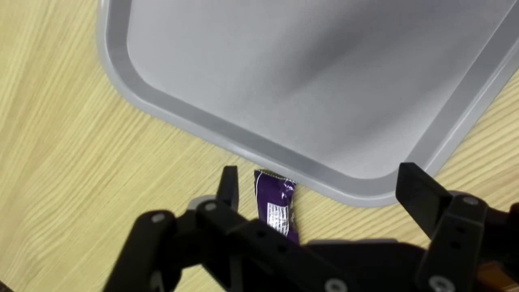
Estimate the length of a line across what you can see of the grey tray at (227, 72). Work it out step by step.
True size ≈ 28.6 cm
Opposite edges: (131, 103), (490, 103)
Size in the image = 490 − 131 = 359 px
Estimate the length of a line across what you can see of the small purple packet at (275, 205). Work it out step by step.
True size ≈ 3.4 cm
Opposite edges: (257, 207), (292, 205)
Size in the image = √((292 − 257)² + (207 − 205)²) = 35 px
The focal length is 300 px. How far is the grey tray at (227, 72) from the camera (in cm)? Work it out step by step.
Depth = focal length × true size / size in the image = 300 × 28.6 / 359 = 23.9 cm
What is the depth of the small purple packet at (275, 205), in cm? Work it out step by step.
Depth = focal length × true size / size in the image = 300 × 3.4 / 35 = 29.1 cm
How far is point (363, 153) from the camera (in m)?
0.255
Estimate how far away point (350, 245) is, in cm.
9.1
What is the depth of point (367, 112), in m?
0.241
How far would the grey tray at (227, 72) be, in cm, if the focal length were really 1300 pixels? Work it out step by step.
Depth = focal length × true size / size in the image = 1300 × 28.6 / 359 = 103.6 cm
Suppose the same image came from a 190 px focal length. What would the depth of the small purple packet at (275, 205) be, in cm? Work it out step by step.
Depth = focal length × true size / size in the image = 190 × 3.4 / 35 = 18.5 cm
